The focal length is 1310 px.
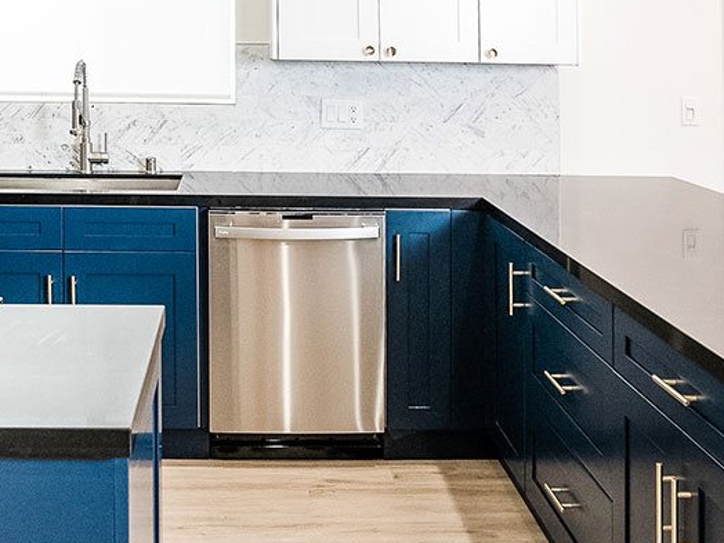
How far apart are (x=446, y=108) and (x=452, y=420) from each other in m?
1.24

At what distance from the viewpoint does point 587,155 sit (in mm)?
5202

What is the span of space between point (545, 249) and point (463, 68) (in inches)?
68.4

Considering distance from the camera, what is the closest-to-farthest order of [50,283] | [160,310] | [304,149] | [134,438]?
[134,438] → [160,310] → [50,283] → [304,149]

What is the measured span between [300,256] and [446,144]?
107 centimetres

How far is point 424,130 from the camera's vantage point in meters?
5.02

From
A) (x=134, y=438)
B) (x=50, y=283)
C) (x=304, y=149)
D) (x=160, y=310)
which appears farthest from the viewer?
(x=304, y=149)

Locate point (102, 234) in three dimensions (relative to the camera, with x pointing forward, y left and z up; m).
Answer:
(4.14, 0.82, 0.12)

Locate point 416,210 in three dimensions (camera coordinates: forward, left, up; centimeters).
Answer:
(431, -17, 20)

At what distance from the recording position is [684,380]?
2.35m

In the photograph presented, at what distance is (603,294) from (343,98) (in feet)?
7.54

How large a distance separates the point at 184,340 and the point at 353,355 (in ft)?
1.77

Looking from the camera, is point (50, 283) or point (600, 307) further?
point (50, 283)

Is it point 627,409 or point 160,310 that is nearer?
point 160,310

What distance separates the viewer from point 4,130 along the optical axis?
15.5ft

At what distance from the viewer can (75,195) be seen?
4.10 m

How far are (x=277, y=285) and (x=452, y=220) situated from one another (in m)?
0.60

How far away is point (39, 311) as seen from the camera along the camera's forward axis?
2127 mm

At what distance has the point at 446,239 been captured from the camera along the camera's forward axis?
170 inches

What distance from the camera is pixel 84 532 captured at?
1490mm

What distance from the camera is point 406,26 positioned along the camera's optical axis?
465 cm

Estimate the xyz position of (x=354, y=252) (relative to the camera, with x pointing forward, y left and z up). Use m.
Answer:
(4.24, 0.03, 0.06)

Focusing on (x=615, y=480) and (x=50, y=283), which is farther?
(x=50, y=283)
